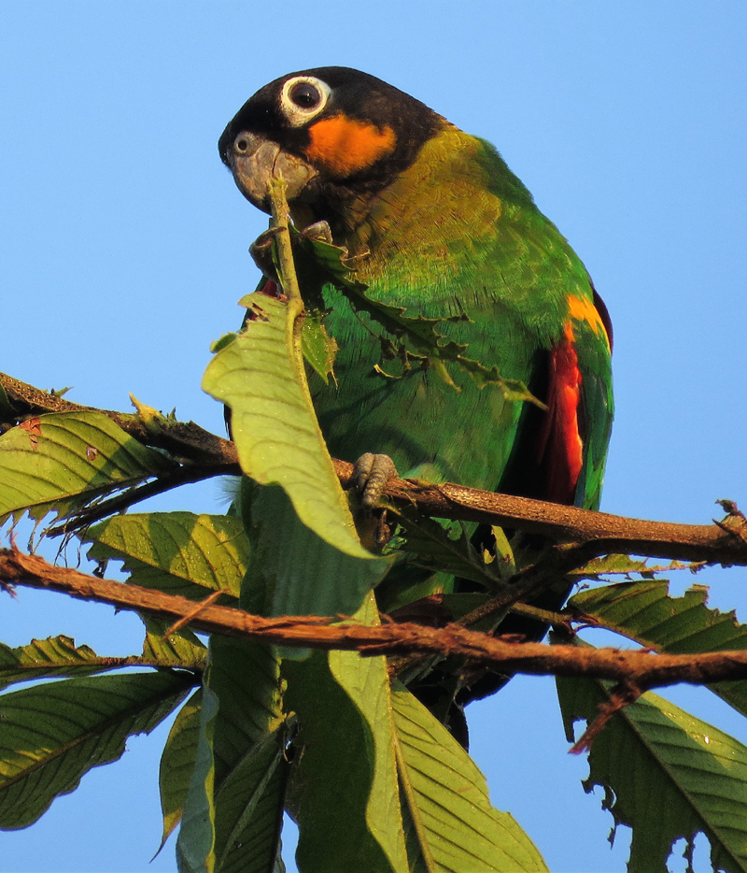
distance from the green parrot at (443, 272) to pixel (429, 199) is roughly 0.024 metres
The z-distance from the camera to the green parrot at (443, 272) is 0.277 metres.
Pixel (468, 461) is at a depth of 0.272 metres.
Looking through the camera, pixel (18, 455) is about 0.184 metres away.
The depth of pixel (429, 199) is 0.293 metres.
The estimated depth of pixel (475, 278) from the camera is 0.277 metres.
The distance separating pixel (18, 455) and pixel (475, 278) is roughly 0.120 metres.
